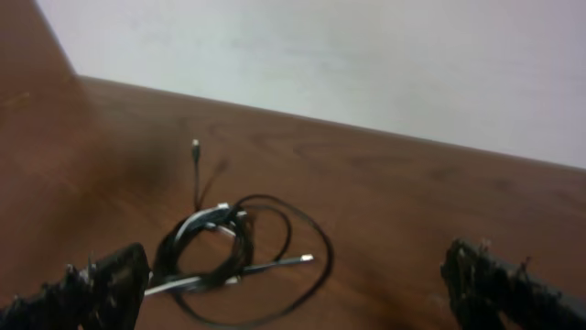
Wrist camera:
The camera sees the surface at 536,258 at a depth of 14.2 inches.
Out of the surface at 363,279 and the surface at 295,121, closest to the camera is the surface at 363,279.
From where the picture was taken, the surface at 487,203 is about 17.0 inches away.
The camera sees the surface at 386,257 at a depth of 14.8 inches.
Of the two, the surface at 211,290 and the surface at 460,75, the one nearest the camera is the surface at 211,290.
